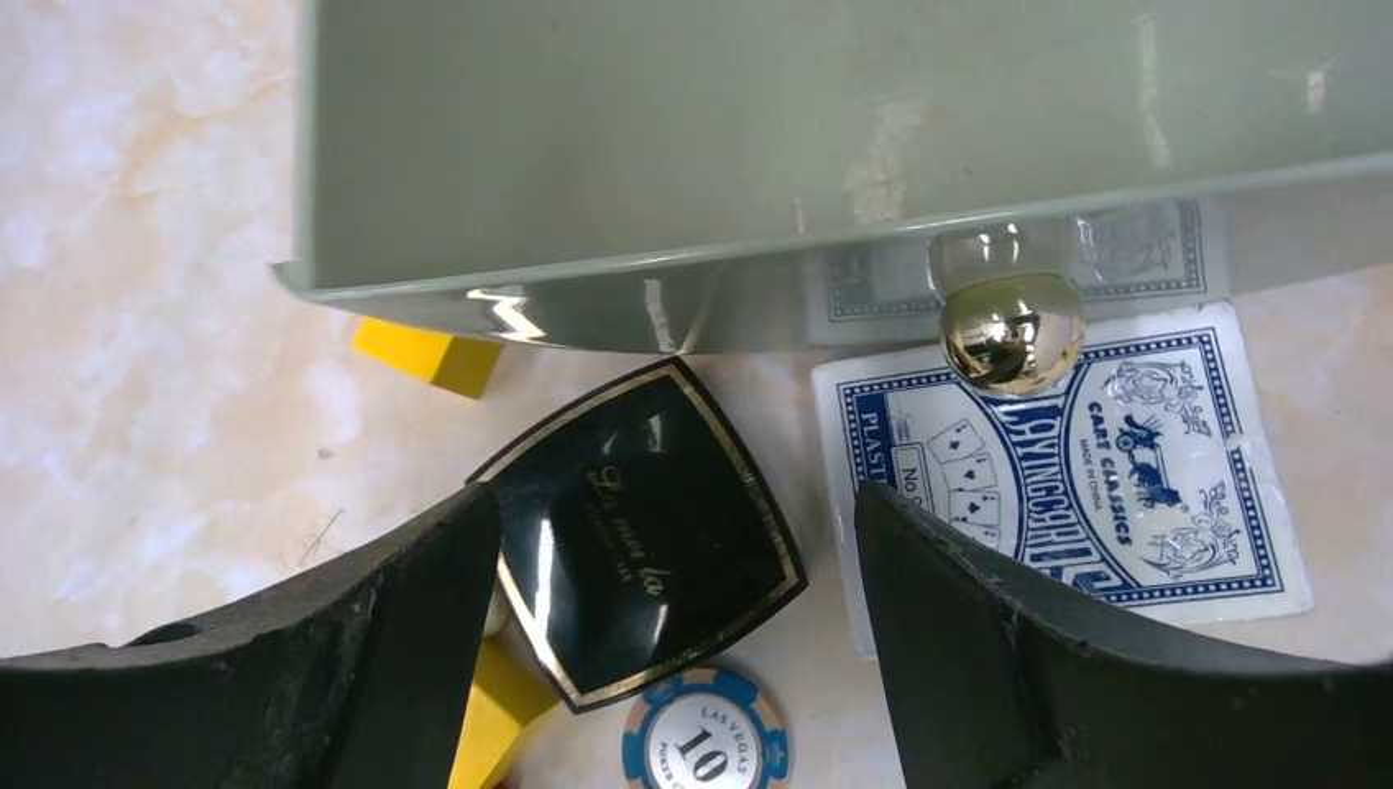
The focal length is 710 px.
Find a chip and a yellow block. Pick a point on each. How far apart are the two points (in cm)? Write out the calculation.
Chip: pixel (703, 732), depth ≈ 17.0 cm
Yellow block: pixel (447, 360), depth ≈ 17.3 cm
Difference in the image plane ≈ 10.9 cm
Depth difference = 17.3 - 17.0 = 0.3 cm
Straight-line distance = √(difference in the image plane² + depth difference²) = √(10.9² + 0.3²) = 10.9 cm
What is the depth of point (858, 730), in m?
0.165
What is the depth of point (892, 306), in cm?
13.1
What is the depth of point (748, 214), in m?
0.187
